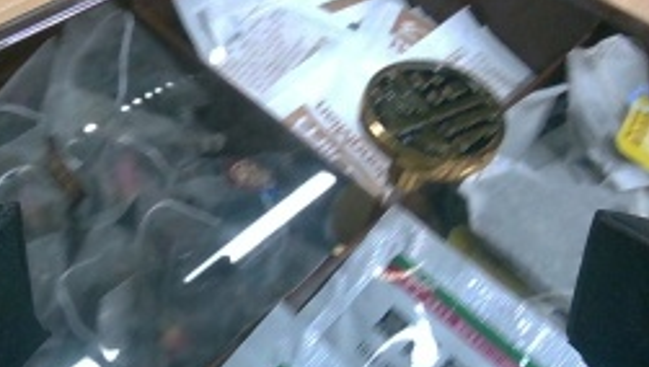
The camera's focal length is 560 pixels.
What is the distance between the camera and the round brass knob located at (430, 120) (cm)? 13.1 centimeters.
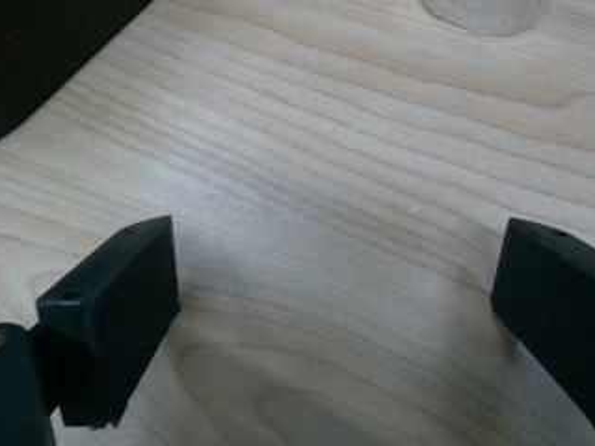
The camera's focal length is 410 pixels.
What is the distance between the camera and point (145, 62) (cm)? 14.0 centimeters.
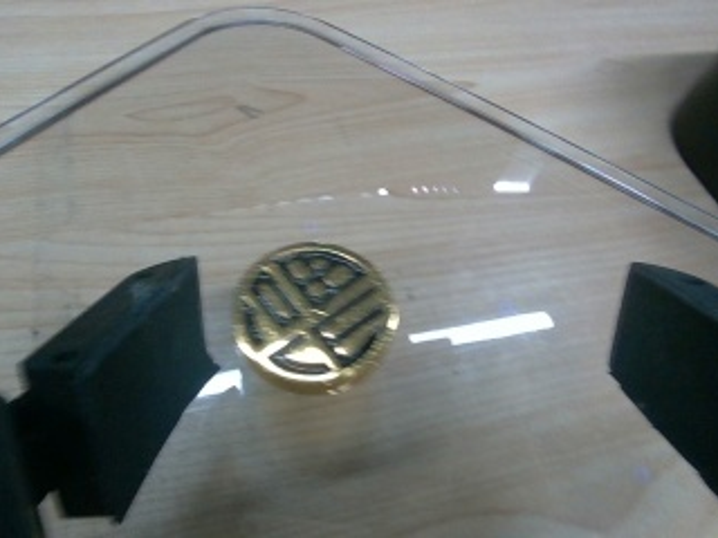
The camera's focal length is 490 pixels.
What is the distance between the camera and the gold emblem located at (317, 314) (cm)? 9.9 centimeters.
